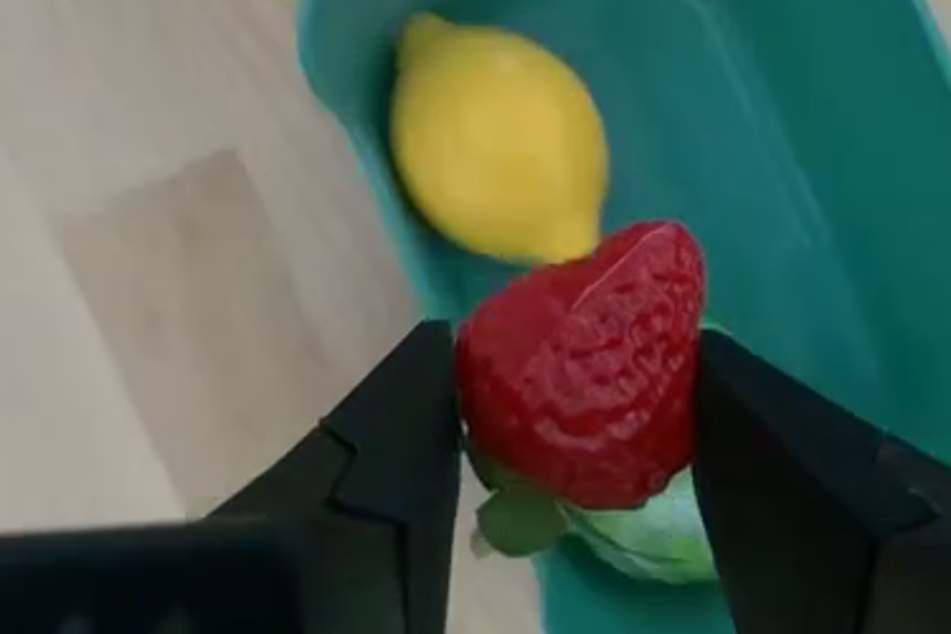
Q: Assuming identical actual sizes, which would cover more pixels: the yellow lemon or the red strawberry at column 574, row 353?
A: the red strawberry
Q: If you slide a sheet of paper up over the printed photo from its bottom edge, which of the red strawberry at column 574, row 353 or the yellow lemon gets hidden first?
A: the red strawberry
Q: Subtracting the camera distance of the red strawberry at column 574, row 353 from that of the yellow lemon, is the result positive or negative?
A: positive
